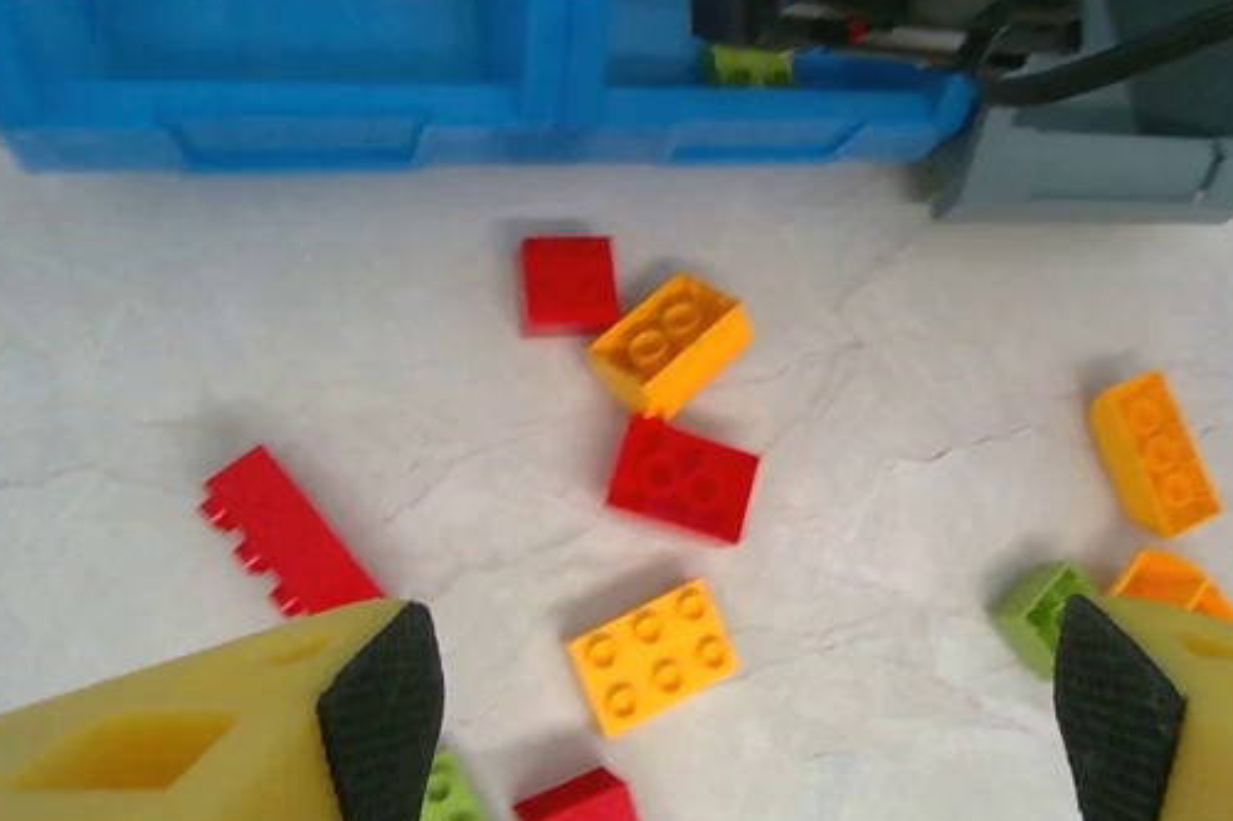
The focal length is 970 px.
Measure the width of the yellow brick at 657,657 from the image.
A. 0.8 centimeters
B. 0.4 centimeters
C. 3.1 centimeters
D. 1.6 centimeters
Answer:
C
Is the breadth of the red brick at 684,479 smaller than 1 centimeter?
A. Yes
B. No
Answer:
B
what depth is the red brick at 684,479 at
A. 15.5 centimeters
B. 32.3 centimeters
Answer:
B
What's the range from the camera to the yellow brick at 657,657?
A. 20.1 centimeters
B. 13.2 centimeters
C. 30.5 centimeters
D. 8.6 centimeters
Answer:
C
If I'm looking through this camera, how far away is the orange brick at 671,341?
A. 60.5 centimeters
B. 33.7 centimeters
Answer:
B
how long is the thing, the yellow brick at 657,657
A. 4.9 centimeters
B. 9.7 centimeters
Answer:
A
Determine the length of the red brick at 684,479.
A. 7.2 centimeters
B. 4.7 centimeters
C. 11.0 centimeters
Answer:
B
